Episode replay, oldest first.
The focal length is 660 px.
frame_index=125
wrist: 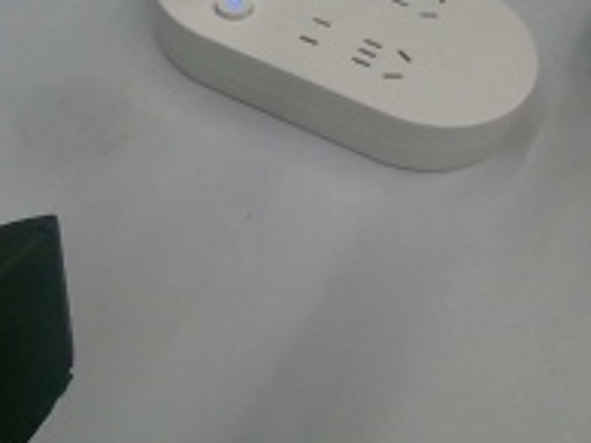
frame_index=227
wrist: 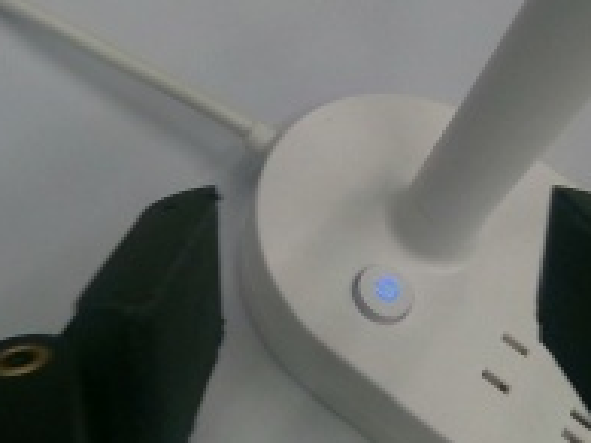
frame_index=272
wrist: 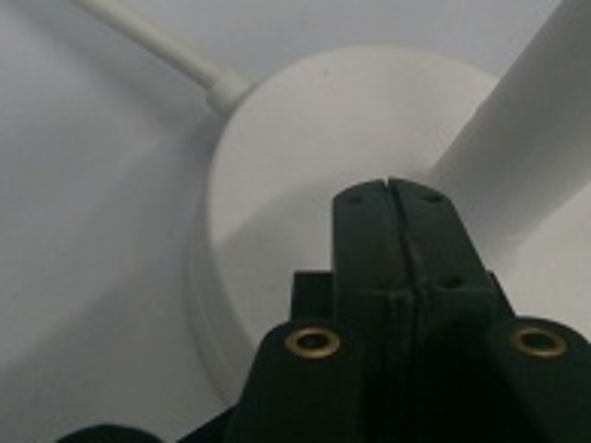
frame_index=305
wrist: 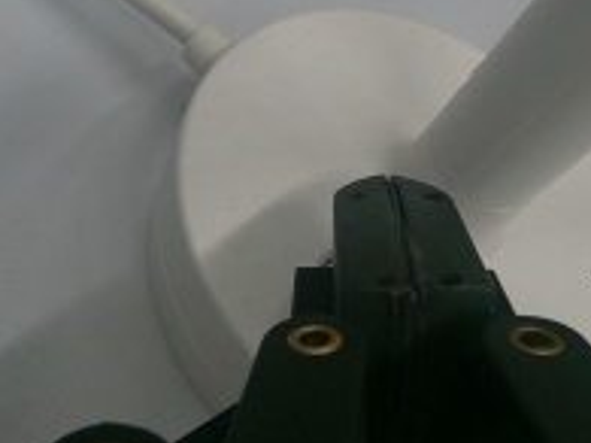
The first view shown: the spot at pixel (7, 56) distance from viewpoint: 29.8 centimetres
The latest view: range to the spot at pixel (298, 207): 11.5 centimetres
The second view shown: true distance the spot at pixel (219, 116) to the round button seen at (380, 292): 8.1 centimetres
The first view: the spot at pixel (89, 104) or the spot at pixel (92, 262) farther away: the spot at pixel (89, 104)
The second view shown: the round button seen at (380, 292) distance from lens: 17.2 centimetres
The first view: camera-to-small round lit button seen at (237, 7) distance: 27.8 centimetres
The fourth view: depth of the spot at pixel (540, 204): 13.6 centimetres
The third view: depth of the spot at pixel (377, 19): 20.8 centimetres
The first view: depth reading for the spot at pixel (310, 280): 24.9 centimetres
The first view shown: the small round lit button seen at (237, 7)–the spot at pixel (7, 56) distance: 10.8 centimetres
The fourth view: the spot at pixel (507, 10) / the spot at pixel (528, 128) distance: 14.5 centimetres
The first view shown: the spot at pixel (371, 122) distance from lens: 26.2 centimetres
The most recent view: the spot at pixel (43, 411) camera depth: 11.5 centimetres
